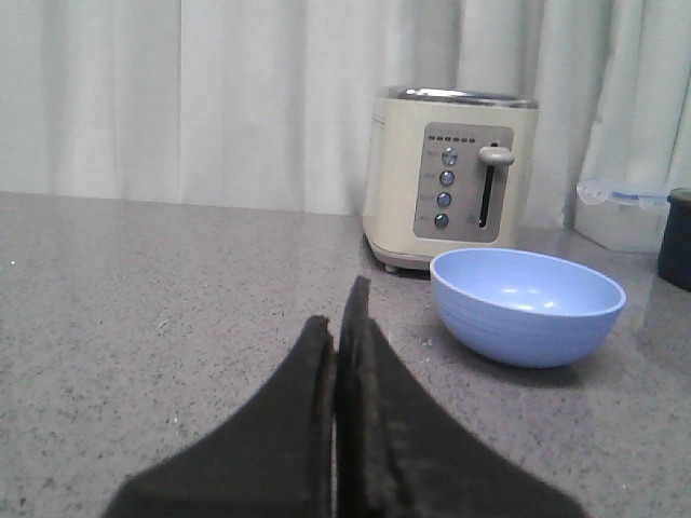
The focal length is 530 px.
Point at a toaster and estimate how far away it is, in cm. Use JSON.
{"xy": [449, 150], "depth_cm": 49.0}
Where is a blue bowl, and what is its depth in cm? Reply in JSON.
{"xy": [577, 304], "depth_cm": 40.9}
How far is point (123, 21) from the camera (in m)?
0.706
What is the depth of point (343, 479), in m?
0.088
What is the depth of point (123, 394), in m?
0.310
